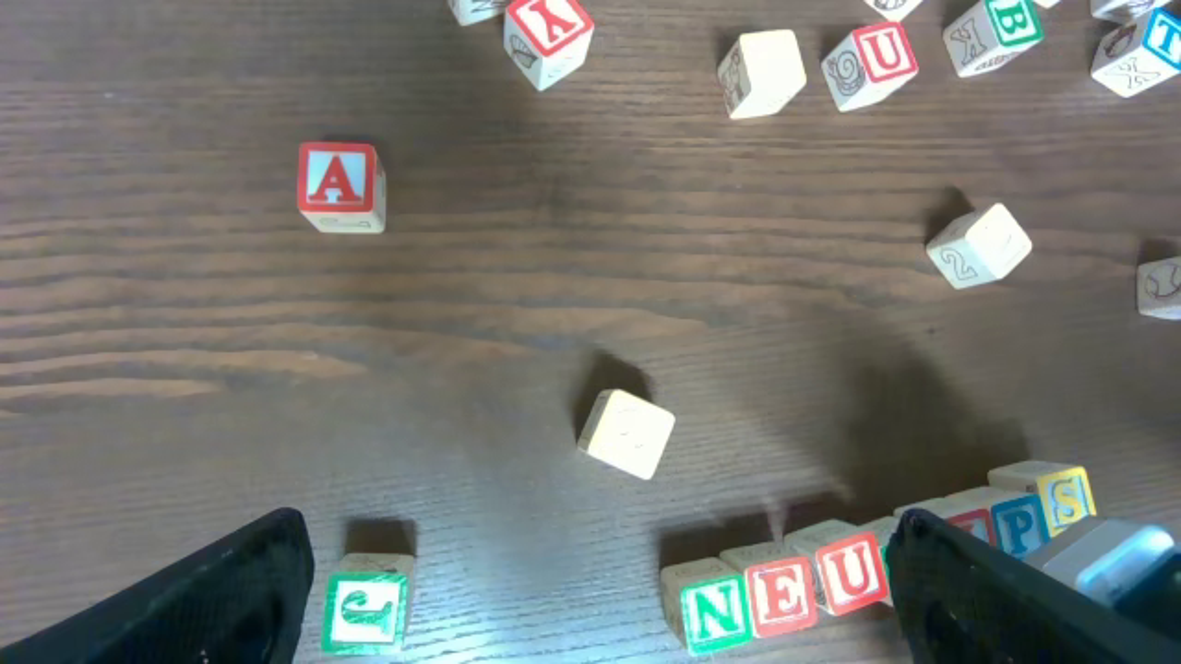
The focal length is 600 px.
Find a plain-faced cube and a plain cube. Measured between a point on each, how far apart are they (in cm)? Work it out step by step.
Plain-faced cube: at (982, 246), depth ≈ 29.8 cm
Plain cube: at (761, 71), depth ≈ 28.8 cm
Difference in the image plane ≈ 14.1 cm
Depth difference = 29.8 - 28.8 = 1.0 cm
Straight-line distance = √(difference in the image plane² + depth difference²) = √(14.1² + 1.0²) = 14.1 cm
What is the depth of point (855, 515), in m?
0.302
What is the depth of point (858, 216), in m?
0.322
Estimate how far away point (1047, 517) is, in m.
0.280
